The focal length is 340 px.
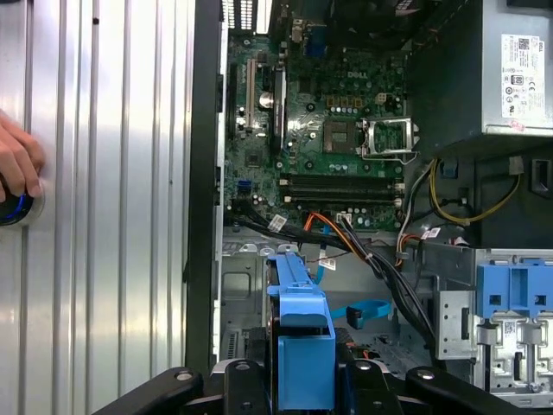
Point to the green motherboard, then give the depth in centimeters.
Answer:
[337,147], 44.3 centimeters

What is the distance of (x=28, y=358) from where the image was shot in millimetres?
429

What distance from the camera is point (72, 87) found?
439mm

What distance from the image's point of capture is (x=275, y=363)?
129 millimetres

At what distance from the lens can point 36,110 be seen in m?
0.435

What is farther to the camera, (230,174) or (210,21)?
(230,174)

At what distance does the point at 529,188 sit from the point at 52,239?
541mm

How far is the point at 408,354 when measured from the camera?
421 millimetres

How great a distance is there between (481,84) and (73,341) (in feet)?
1.787

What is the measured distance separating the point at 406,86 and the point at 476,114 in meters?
0.160

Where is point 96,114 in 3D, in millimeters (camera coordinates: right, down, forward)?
(-231, -126, 442)

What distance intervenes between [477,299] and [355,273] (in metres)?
0.176

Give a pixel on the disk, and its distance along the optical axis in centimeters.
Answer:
[302, 328], 13.0 centimeters

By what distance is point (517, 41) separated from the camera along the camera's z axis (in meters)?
0.315

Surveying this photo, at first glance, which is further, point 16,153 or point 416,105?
point 416,105

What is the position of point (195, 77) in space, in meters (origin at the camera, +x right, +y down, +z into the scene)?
(-0.063, -0.107, 0.273)

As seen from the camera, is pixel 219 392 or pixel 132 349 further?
pixel 132 349

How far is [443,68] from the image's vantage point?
0.376m

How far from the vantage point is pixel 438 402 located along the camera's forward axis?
10.2cm
